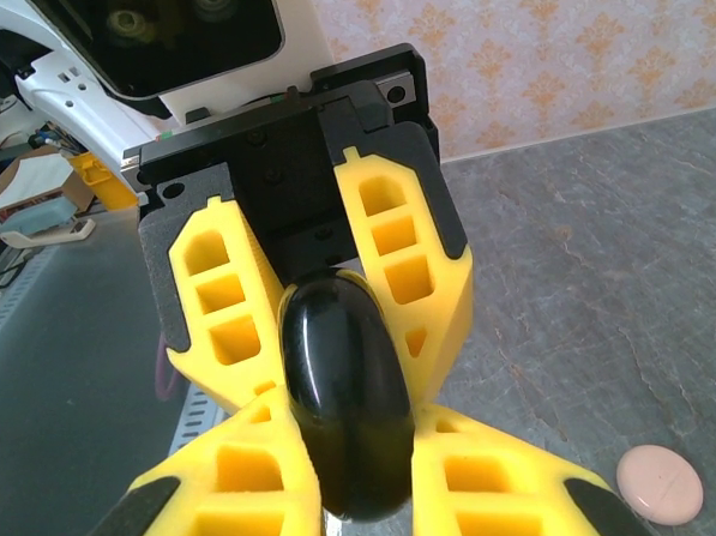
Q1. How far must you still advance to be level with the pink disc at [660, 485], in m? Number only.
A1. 0.139

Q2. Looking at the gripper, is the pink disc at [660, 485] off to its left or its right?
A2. right

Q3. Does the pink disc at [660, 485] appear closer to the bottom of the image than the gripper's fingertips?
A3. yes

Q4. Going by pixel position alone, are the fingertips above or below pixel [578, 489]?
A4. above

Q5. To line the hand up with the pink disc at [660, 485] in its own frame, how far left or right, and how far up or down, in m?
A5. right 0.190 / down 0.200

